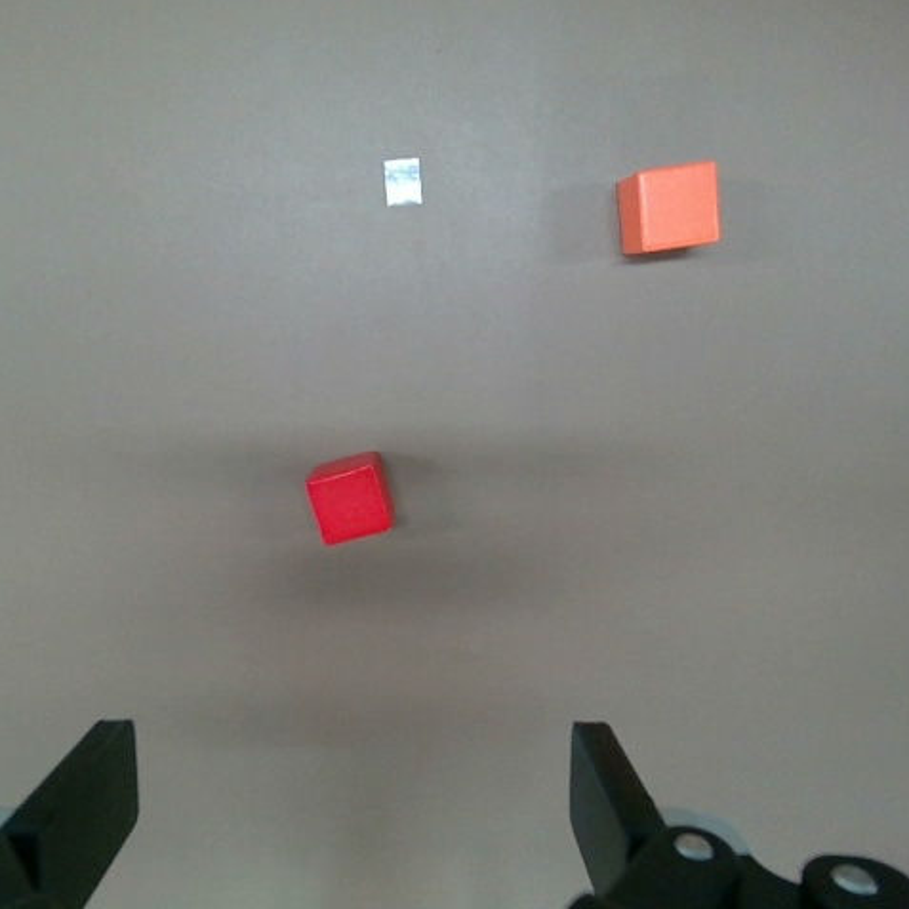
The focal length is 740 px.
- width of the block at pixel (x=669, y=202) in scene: 6.1 cm
